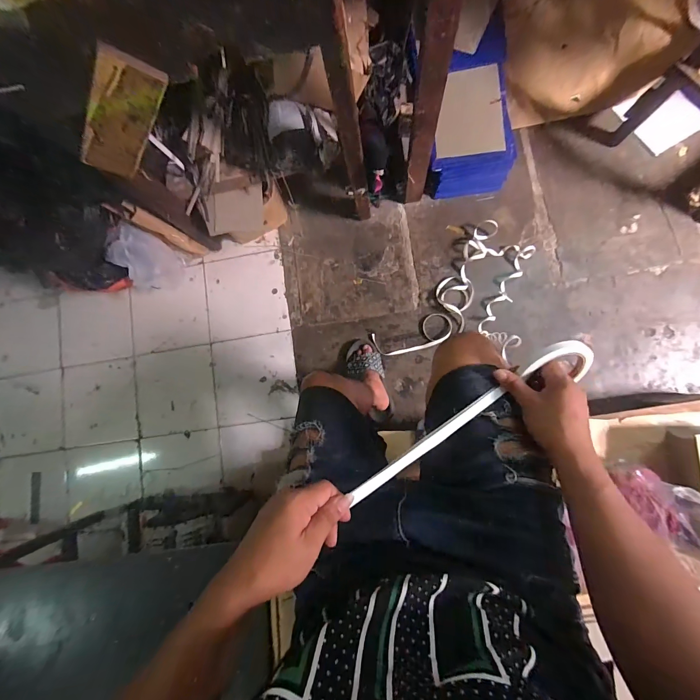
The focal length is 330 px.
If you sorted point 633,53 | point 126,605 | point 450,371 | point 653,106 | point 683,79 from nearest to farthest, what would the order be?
point 450,371 → point 126,605 → point 683,79 → point 653,106 → point 633,53

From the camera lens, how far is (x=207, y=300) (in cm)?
118.0

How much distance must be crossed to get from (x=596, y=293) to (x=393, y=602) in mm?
1089

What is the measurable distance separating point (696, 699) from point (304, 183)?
1273 mm

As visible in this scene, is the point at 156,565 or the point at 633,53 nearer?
the point at 156,565

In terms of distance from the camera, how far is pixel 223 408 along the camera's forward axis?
114.0 cm

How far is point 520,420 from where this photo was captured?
0.405m

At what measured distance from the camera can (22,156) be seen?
75.6 cm

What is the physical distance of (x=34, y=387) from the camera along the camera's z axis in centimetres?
119.1

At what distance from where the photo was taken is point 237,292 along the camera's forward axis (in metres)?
1.184

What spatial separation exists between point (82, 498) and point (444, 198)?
1648 mm

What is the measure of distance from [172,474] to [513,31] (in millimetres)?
1884

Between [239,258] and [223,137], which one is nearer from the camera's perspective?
[223,137]

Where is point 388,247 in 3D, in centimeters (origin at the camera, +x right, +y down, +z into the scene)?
(13.0, -34.7, 110.3)

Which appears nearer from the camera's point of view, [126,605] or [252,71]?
[126,605]

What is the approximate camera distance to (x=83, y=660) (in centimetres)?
63.2

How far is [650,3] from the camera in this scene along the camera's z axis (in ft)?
3.379

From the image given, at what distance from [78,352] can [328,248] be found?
3.261 feet

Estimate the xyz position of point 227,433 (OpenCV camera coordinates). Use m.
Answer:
(-0.426, 0.290, 1.132)

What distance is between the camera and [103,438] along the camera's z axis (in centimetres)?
115.8

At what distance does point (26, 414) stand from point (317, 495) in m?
1.424

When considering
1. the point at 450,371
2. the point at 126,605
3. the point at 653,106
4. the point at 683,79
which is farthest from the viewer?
the point at 653,106

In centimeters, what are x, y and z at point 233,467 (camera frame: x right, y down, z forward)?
(-39.5, 39.8, 110.8)
